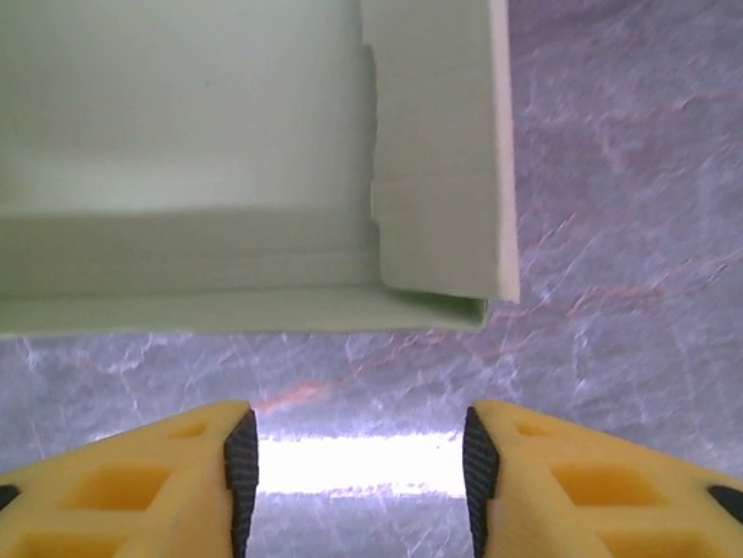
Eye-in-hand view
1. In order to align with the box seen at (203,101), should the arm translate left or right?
left
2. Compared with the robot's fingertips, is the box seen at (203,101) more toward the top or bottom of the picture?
top
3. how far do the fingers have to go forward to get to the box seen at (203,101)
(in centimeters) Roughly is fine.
around 10 cm
